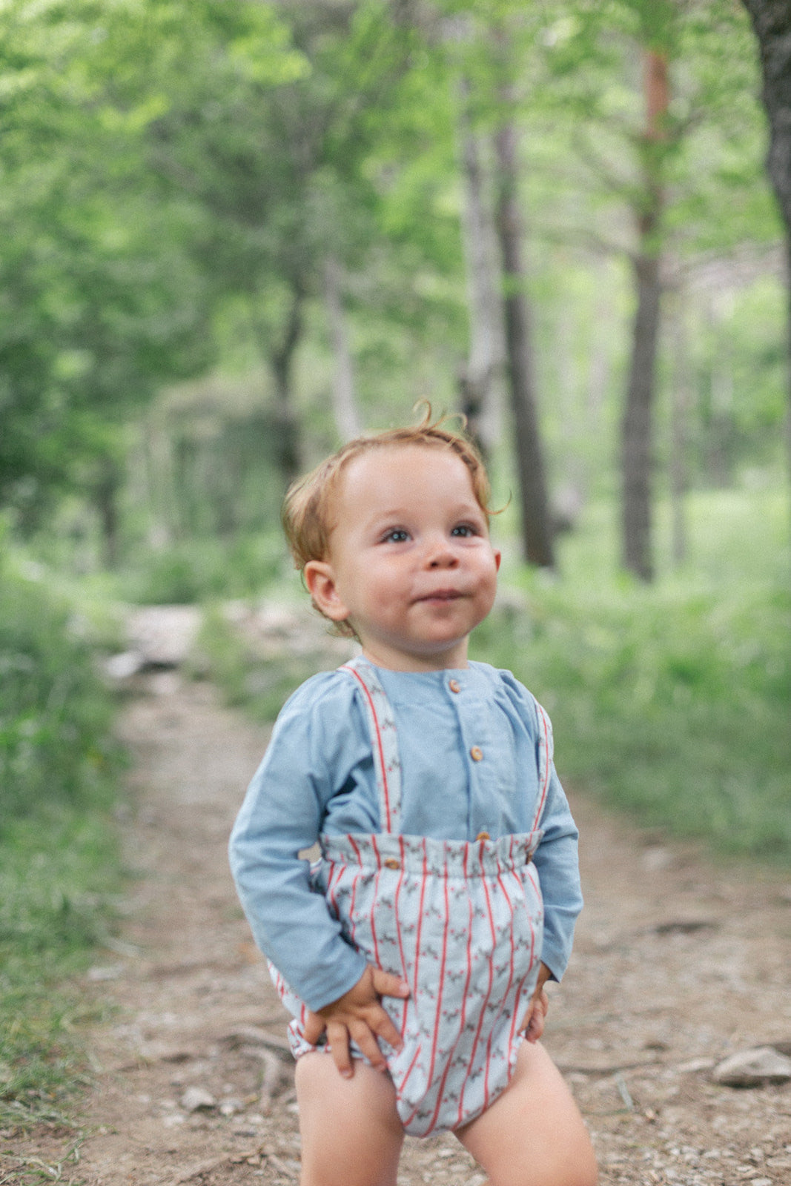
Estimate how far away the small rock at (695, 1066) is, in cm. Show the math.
Opposite edges: (676, 1068), (714, 1061)
Actual size ≈ 10.4 cm
Size in pixels = √((714 − 676)² + (1068 − 1061)²) = 39 px
Focal length ≈ 940 px
Depth = focal length × actual size / size in pixels = 940 × 10.4 / 39 = 250.7 cm
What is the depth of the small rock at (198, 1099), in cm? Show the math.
Opposite edges: (179, 1100), (216, 1100)
Actual size ≈ 9.4 cm
Size in pixels = 216 − 179 = 37 px
Depth = focal length × actual size / size in pixels = 940 × 9.4 / 37 = 238.8 cm
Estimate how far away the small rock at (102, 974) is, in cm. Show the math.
Opposite edges: (86, 974), (122, 973)
Actual size ≈ 11.6 cm
Size in pixels = √((122 − 86)² + (974 − 973)²) = 36 px
Depth = focal length × actual size / size in pixels = 940 × 11.6 / 36 = 302.9 cm
